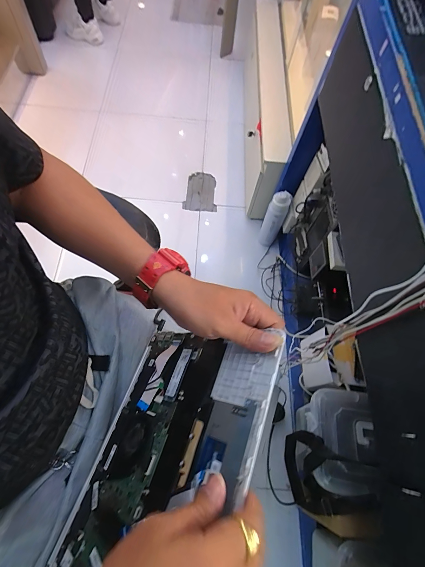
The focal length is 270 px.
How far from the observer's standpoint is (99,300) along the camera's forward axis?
0.43 meters

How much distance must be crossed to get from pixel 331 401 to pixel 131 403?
0.56 meters

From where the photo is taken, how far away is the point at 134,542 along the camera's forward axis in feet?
0.47

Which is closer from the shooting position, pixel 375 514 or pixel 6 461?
pixel 6 461

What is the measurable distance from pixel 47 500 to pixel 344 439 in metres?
0.67

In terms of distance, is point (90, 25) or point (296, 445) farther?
point (90, 25)

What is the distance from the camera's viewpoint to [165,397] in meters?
0.32

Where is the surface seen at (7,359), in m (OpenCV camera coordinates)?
(-0.210, 0.080, 0.250)

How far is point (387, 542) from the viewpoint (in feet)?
1.73

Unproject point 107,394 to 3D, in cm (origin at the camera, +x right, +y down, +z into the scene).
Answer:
(-15.8, 16.9, 36.9)

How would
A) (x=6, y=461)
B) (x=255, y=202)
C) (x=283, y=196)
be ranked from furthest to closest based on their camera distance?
(x=255, y=202)
(x=283, y=196)
(x=6, y=461)

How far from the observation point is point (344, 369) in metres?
0.74

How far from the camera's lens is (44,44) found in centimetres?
215.5

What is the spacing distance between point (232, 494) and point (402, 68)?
0.71m

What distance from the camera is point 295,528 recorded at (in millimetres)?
777

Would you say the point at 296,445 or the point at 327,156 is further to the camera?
the point at 327,156

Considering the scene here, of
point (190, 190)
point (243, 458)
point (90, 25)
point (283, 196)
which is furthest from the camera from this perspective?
point (90, 25)

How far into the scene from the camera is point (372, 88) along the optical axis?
68.4 centimetres

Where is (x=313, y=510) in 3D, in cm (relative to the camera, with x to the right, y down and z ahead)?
(26.5, 60.3, 64.3)

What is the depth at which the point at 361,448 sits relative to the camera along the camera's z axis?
0.64 m

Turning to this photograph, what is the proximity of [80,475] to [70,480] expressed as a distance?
0.54 inches

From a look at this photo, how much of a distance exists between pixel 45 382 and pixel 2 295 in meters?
0.11

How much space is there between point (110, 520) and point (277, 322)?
0.932 feet
